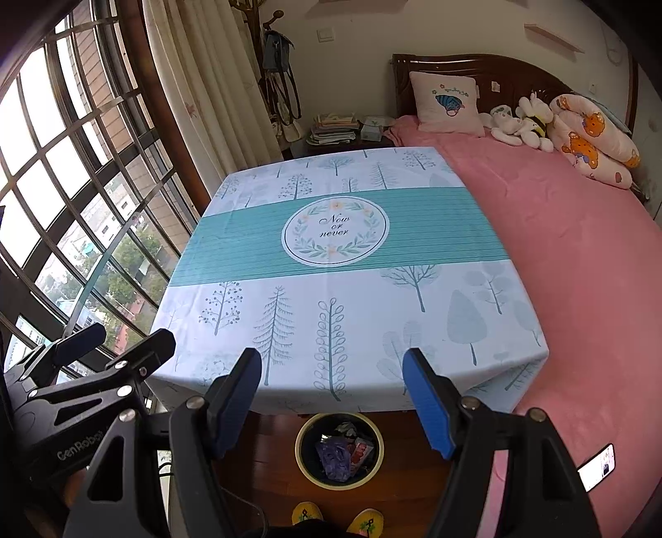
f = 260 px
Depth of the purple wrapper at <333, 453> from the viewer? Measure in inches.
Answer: Approximately 24.9 inches
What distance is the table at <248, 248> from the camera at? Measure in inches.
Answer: Approximately 18.5 inches
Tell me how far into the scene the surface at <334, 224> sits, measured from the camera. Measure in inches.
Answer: Approximately 18.5 inches
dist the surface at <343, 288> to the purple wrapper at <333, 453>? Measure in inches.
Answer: Approximately 22.0 inches
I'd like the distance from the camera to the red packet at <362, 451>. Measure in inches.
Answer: Approximately 24.9 inches
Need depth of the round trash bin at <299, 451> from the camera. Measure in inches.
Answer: Approximately 22.8 inches
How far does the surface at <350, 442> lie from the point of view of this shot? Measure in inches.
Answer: Approximately 26.5 inches
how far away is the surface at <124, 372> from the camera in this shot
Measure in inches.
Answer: Approximately 3.2 inches
